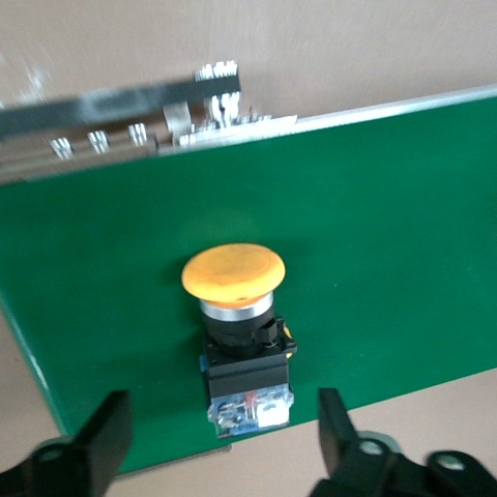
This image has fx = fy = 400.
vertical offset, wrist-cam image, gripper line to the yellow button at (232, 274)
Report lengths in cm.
5.5 cm up.
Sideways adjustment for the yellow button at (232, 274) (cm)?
Best guess: 0.3 cm to the right.
